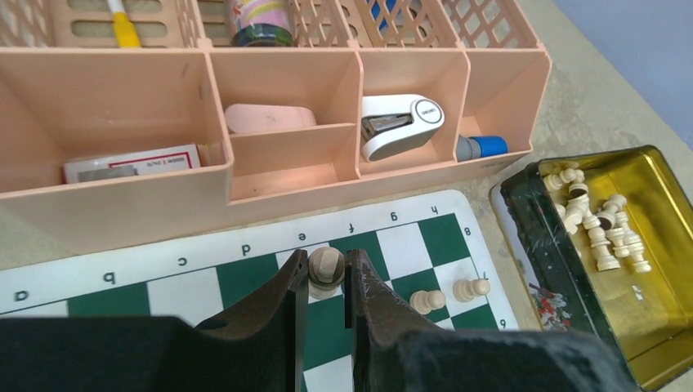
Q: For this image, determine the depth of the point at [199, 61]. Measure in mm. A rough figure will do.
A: 167mm.
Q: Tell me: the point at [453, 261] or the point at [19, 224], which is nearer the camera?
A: The point at [19, 224], it seems.
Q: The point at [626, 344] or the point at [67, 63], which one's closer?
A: That would be the point at [67, 63].
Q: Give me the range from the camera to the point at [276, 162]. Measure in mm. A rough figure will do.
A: About 225mm from the camera.
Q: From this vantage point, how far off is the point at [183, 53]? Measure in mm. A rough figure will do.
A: Around 160mm.
